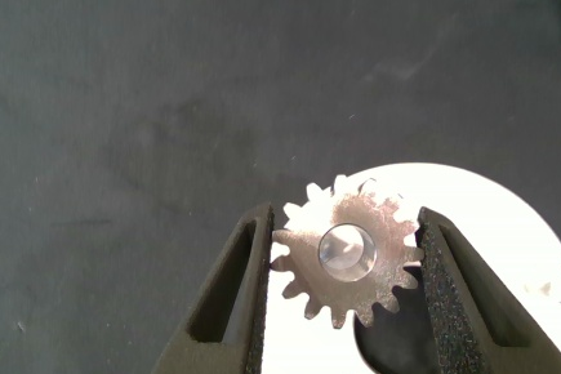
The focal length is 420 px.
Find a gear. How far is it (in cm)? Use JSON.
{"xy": [342, 276], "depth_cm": 11.3}
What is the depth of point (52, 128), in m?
0.197
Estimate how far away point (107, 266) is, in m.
0.192
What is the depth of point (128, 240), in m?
0.192
